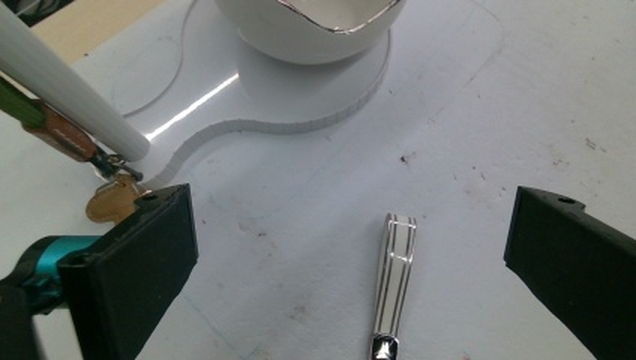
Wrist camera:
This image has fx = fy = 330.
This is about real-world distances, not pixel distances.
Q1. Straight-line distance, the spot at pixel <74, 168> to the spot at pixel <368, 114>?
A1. About 21.7 centimeters

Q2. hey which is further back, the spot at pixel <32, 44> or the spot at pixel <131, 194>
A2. The spot at pixel <131, 194>

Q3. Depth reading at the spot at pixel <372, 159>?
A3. About 23.7 centimeters

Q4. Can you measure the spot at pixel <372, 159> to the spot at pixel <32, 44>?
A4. About 19.2 centimeters

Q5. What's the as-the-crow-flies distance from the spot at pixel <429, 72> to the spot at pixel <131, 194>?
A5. About 23.8 centimeters

